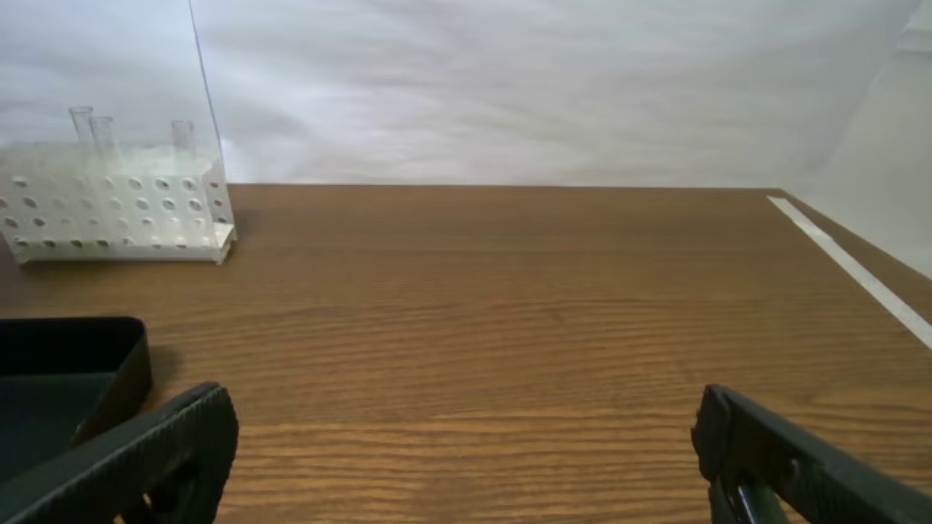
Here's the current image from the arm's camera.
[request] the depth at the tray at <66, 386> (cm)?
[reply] 31.7
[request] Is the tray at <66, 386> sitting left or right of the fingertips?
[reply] left
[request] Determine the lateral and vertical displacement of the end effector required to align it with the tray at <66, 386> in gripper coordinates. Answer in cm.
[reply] left 26.9; down 14.7
